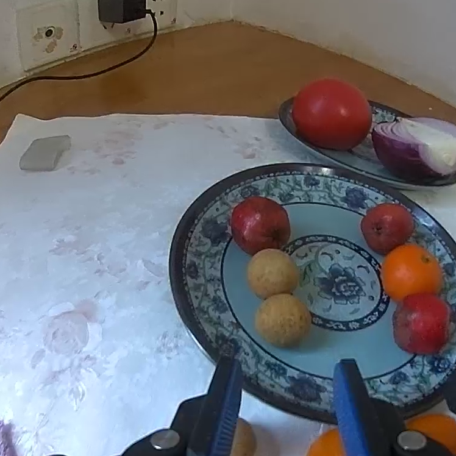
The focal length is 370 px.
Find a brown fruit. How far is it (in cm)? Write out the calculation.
Location: (270, 273)
Edge pixels: (246, 278), (296, 266)
Size in pixels = √((296 − 246)² + (278 − 266)²) = 51 px
True size ≈ 2.4 cm
Depth = focal length × true size / size in pixels = 370 × 2.4 / 51 = 17.4 cm
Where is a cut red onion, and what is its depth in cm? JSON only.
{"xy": [420, 149], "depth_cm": 24.3}
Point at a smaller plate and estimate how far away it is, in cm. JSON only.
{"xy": [366, 158], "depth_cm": 30.0}
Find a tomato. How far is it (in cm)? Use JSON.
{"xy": [331, 114], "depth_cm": 26.8}
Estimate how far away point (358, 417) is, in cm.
8.6
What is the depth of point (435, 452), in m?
0.07
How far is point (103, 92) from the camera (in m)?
0.33
